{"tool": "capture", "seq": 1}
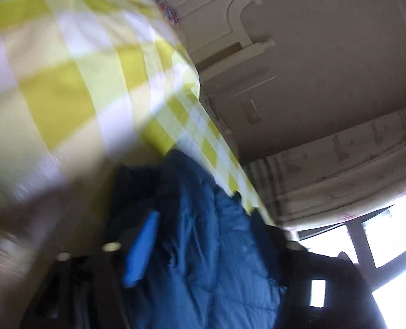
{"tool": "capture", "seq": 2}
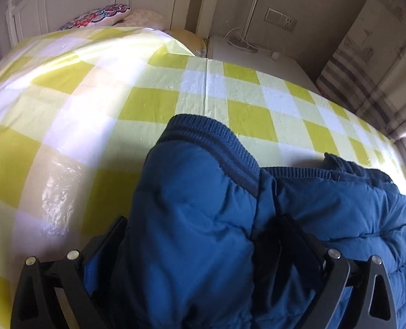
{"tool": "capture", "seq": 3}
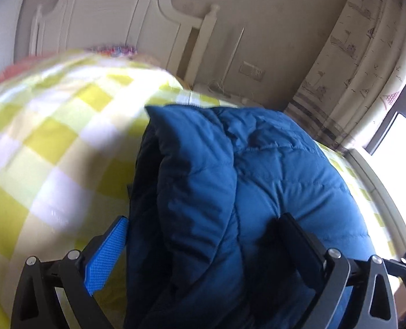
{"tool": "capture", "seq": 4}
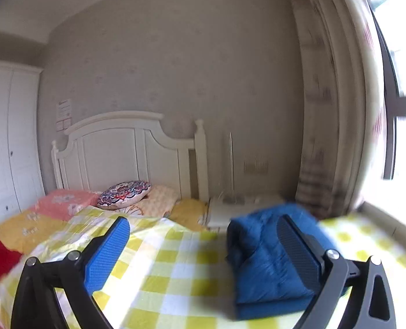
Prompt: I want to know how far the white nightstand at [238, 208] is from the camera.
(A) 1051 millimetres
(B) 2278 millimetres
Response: A

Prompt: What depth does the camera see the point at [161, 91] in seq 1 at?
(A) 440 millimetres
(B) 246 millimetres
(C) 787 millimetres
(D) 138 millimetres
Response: B

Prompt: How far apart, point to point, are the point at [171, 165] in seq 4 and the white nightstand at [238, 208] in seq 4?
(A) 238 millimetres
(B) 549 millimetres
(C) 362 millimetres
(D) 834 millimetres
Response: B

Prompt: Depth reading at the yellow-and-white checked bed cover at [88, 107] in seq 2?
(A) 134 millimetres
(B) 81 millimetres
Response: A

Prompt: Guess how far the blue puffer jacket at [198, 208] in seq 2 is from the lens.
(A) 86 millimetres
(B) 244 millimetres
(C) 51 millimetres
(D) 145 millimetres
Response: A

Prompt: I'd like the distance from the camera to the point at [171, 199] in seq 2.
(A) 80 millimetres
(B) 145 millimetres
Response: A

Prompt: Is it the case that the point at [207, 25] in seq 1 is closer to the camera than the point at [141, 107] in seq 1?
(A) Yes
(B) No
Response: B

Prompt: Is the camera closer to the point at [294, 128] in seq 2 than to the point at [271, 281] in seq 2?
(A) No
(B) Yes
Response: A

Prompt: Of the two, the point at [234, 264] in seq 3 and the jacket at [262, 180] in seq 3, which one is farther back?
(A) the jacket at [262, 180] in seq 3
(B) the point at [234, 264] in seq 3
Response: A

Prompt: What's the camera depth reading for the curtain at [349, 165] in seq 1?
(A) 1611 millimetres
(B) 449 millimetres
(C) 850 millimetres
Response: C

